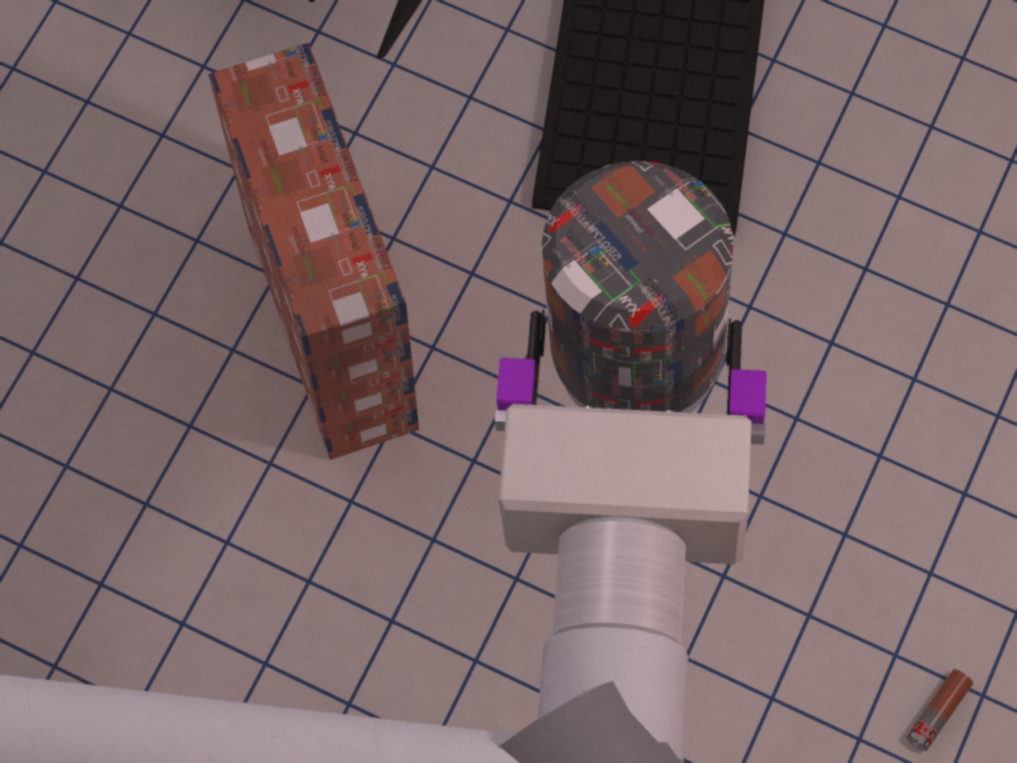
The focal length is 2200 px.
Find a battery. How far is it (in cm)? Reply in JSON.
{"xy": [940, 709], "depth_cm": 127.2}
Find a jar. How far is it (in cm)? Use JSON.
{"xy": [638, 287], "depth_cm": 90.4}
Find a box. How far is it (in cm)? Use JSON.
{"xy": [319, 249], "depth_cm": 116.4}
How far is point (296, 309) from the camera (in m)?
1.152
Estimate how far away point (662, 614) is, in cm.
88.8
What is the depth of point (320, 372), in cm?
119.9
